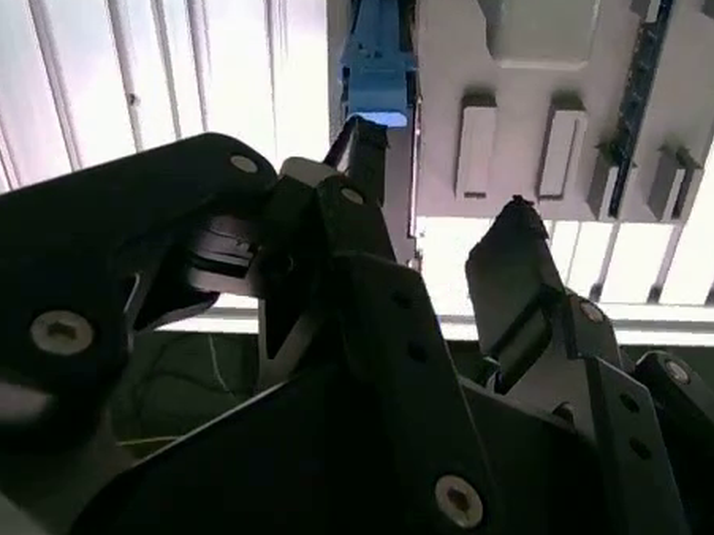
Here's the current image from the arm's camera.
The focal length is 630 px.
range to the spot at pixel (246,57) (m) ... 0.328
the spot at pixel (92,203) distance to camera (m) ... 0.084
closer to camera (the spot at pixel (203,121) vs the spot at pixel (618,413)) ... spot at pixel (618,413)
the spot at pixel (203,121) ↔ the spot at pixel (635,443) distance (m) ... 0.313
